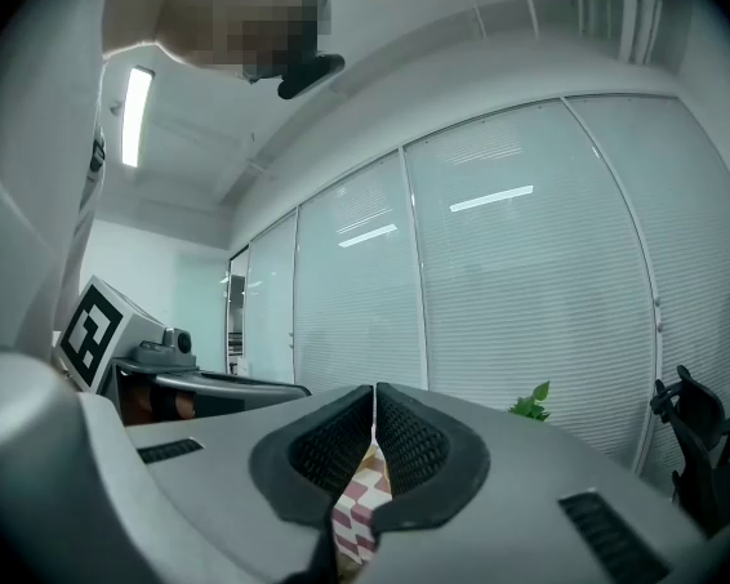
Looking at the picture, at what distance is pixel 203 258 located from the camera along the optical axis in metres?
2.542

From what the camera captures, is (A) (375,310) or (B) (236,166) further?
(B) (236,166)

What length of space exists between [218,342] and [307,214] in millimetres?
2417

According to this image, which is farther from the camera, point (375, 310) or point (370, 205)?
point (370, 205)

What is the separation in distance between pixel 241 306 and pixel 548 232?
3.223m

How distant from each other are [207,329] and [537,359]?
3.553 metres

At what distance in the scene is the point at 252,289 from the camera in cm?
212.9

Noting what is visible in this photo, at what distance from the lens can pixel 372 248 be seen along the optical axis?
46.58 inches

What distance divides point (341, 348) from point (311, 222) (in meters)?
1.069

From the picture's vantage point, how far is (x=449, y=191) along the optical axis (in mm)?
922

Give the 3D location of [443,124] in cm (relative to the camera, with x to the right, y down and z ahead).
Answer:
(48.5, -108.0, 95.2)

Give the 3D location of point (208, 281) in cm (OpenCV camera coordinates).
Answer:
(-240.5, -14.5, 256.9)

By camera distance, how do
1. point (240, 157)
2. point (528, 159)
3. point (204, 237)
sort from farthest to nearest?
point (204, 237) → point (240, 157) → point (528, 159)

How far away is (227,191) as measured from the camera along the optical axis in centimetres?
261.0

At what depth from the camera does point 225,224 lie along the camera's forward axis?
289.4 cm

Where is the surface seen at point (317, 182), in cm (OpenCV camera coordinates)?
(-43.6, -98.8, 160.6)

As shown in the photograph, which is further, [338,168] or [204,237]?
[204,237]

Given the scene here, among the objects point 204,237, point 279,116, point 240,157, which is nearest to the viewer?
point 279,116

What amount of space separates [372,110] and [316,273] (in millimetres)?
1546

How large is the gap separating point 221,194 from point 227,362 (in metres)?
2.701

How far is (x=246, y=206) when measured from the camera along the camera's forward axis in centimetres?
265.0

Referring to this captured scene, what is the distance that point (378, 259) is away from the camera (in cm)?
114.4

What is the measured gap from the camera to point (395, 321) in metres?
1.033
